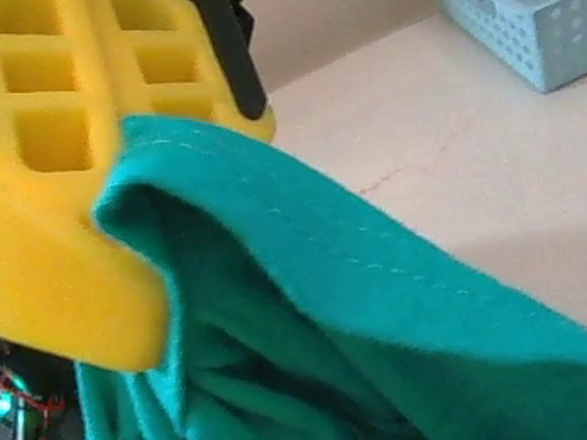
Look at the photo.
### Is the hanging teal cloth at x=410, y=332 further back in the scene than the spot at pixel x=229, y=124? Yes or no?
no

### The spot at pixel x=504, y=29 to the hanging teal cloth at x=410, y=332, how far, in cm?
52 cm

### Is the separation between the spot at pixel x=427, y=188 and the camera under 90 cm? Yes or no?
yes

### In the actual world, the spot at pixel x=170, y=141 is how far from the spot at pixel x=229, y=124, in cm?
2 cm

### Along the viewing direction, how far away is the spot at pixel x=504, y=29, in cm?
55 cm

